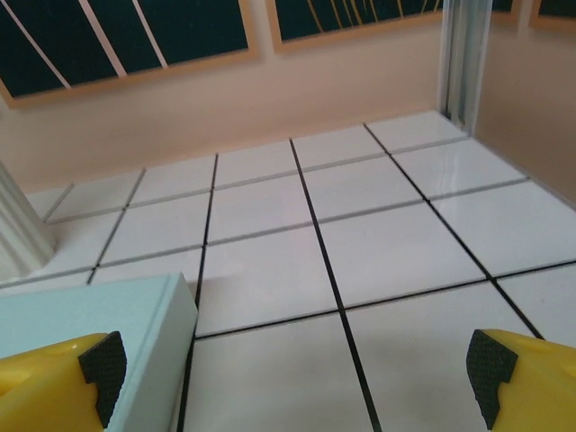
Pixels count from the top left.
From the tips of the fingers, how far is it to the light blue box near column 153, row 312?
roughly 5.2 inches

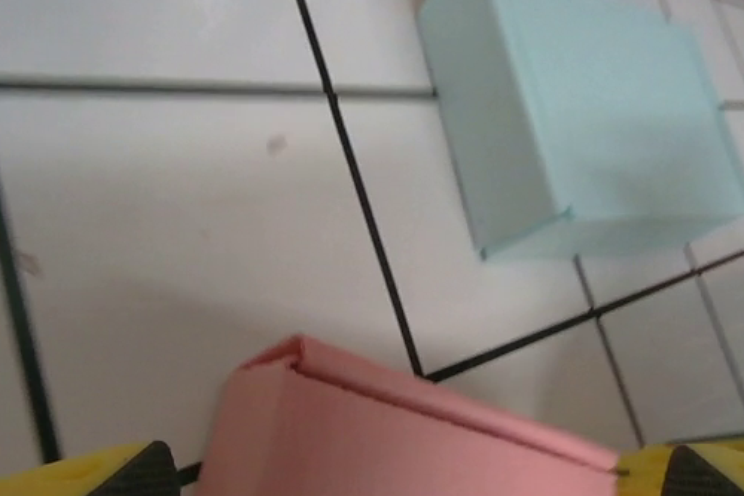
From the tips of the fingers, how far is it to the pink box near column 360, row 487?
roughly 0.9 inches

